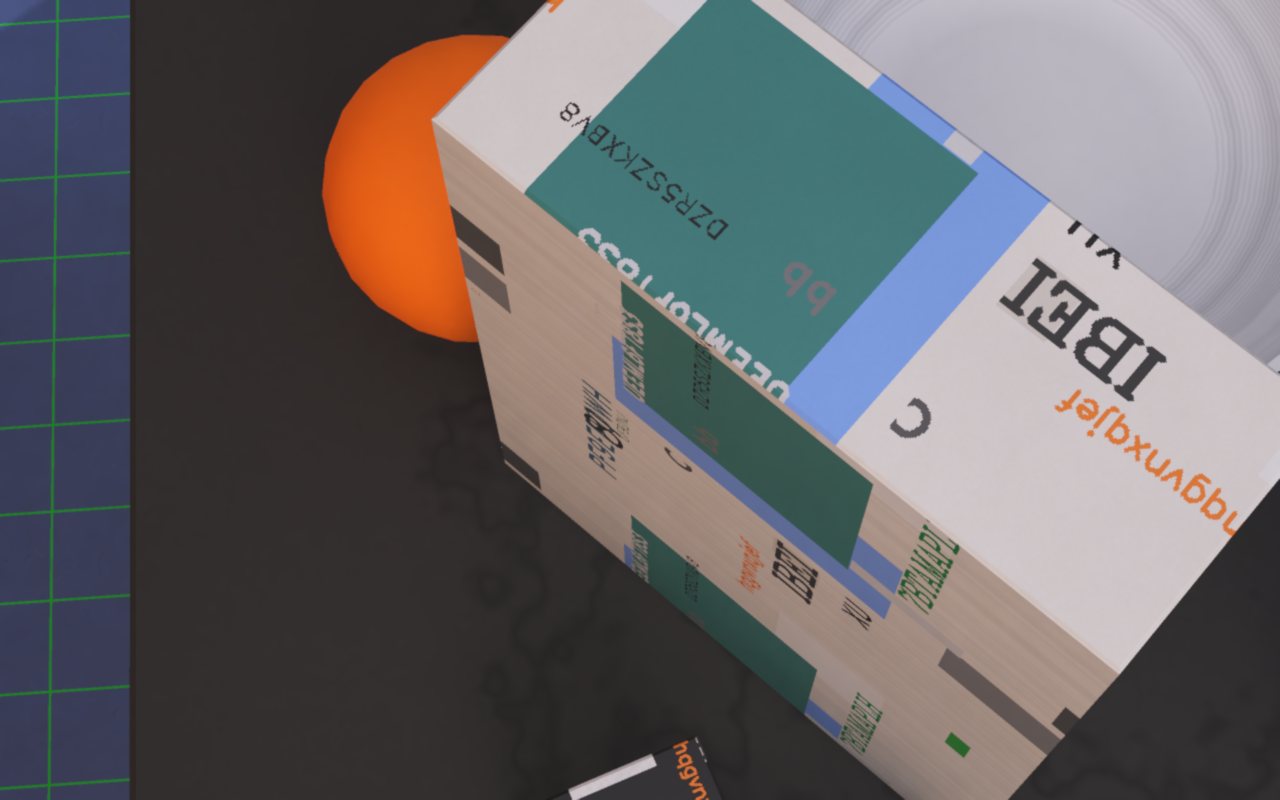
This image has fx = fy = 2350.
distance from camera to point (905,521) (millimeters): 393
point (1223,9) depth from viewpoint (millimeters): 626
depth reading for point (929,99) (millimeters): 628
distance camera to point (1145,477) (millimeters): 385
